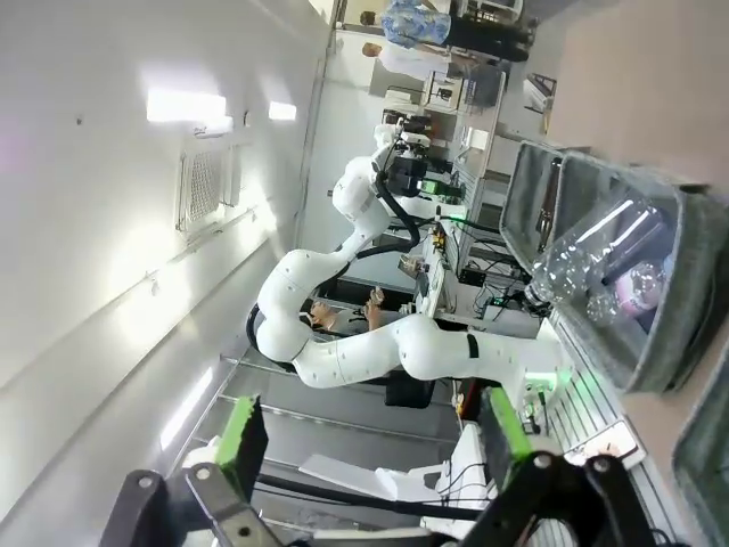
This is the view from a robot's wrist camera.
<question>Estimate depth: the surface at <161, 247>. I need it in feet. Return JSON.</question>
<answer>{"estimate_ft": 8.0}</answer>
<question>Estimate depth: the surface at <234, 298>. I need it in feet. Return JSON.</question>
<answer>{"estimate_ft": 12.5}</answer>
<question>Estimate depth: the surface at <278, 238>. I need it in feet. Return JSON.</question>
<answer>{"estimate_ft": 15.5}</answer>
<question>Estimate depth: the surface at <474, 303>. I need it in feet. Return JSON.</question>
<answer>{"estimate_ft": 7.8}</answer>
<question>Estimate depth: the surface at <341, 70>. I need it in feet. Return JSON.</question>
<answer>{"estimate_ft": 15.9}</answer>
